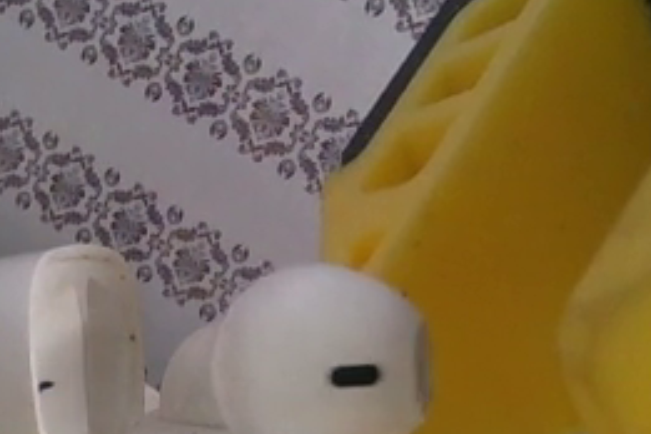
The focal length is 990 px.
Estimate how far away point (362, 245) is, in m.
0.096
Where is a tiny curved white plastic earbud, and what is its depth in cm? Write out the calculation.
Pixel: (320, 350)
Endpoints: (213, 367), (427, 367)
Apparent span = 427 - 213 = 214 px
True span: about 1.6 cm
Depth = focal length * true span / apparent span = 990 * 1.6 / 214 = 7.4 cm
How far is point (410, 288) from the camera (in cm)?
8.9
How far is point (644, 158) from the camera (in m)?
0.105
